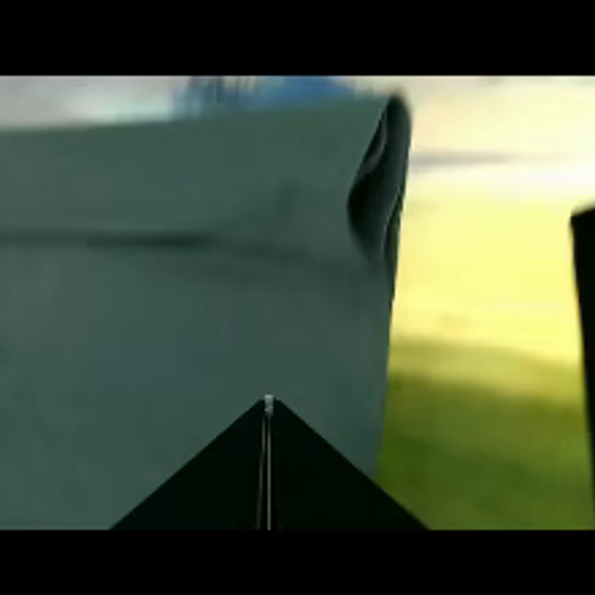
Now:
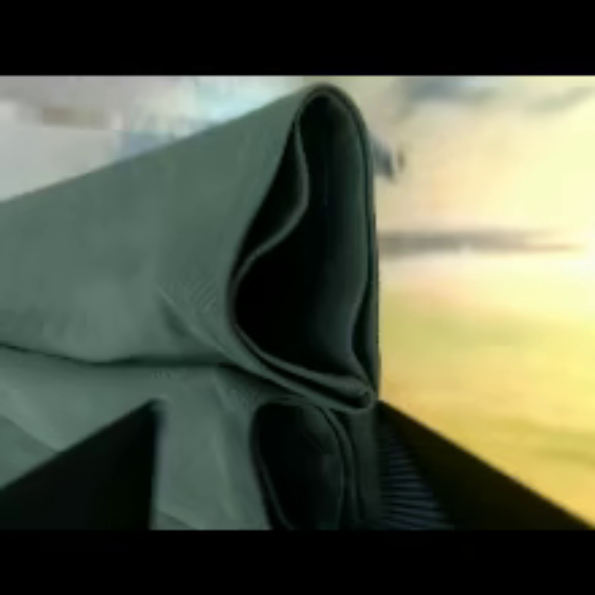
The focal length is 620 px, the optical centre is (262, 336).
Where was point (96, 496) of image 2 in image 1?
on the gripper
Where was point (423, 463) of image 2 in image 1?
on the gripper
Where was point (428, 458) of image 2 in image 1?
on the gripper
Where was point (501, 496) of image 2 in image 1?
on the gripper
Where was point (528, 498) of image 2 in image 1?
on the gripper
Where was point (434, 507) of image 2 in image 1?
on the gripper
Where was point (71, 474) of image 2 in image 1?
on the gripper
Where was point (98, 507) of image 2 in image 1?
on the gripper
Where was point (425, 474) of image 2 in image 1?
on the gripper
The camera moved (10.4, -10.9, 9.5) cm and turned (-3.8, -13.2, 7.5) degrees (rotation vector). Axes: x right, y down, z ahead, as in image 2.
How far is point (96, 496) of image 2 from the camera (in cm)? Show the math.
Same point in image 1: it moves with the camera, so can't triangulate
Estimated depth ≈ 13.9 cm
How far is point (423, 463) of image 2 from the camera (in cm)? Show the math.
Same point in image 1: it moves with the camera, so can't triangulate
Estimated depth ≈ 15.4 cm
